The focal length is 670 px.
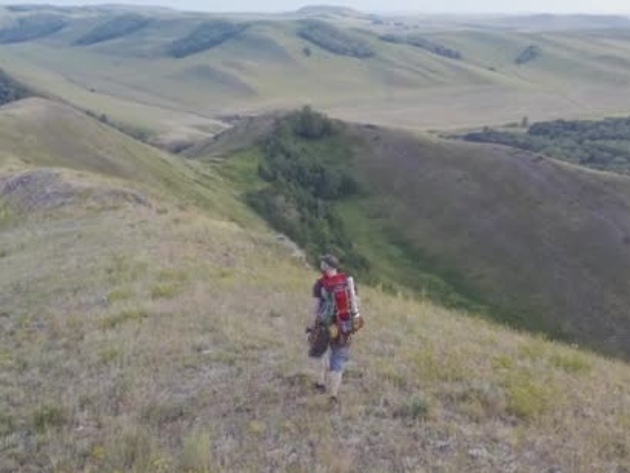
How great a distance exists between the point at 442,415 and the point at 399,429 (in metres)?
0.87

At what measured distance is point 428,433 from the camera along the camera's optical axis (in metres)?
9.19

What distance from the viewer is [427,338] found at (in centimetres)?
1402

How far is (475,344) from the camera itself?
1386 centimetres

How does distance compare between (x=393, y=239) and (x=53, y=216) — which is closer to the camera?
(x=53, y=216)

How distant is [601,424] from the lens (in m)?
9.94

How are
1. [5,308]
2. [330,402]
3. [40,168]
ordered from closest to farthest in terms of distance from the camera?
[330,402] < [5,308] < [40,168]

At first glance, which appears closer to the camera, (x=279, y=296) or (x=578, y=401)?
(x=578, y=401)

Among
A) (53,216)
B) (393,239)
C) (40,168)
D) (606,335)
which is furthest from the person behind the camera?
(393,239)

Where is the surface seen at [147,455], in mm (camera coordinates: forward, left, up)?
(8460, 2090, -2726)

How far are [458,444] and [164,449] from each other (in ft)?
12.6

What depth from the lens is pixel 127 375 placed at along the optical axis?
11324mm

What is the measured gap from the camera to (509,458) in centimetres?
858

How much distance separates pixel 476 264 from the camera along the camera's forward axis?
2510 inches

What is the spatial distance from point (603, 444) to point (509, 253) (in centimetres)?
5620

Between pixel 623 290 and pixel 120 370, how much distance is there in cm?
5270

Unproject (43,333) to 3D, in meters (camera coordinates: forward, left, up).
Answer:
(14.25, 5.67, -2.03)

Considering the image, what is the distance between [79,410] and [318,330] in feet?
12.3

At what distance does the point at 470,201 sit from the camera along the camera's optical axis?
7251 cm

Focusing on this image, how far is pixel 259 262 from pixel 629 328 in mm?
39219

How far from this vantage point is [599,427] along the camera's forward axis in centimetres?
976

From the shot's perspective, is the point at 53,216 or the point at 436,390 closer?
the point at 436,390

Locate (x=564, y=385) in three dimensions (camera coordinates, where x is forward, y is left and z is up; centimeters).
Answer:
(1170, -437, -262)
